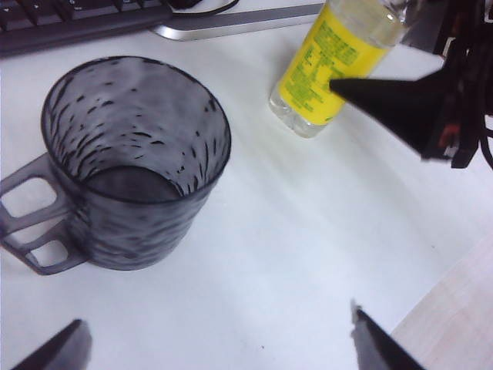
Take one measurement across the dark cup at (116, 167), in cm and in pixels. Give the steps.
True span ≈ 12.6 cm
Edges: (60, 272), (171, 66)
Span in the image = sqrt((171 - 60)^2 + (272 - 66)^2) = 234 px
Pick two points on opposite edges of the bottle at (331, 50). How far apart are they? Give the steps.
True span ≈ 5.0 cm
Edges: (309, 32), (361, 76)
Span in the image = sqrt((361 - 309)^2 + (76 - 32)^2) = 68 px
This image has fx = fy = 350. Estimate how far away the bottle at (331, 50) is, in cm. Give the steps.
Distance from the camera = focal length * true span / span in the image = 350 * 5.0 / 68 = 25.7 cm
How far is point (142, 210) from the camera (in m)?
0.140
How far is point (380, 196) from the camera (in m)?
0.316
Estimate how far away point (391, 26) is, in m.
0.224
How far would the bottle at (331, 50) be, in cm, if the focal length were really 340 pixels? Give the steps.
Distance from the camera = focal length * true span / span in the image = 340 * 5.0 / 68 = 25.0 cm
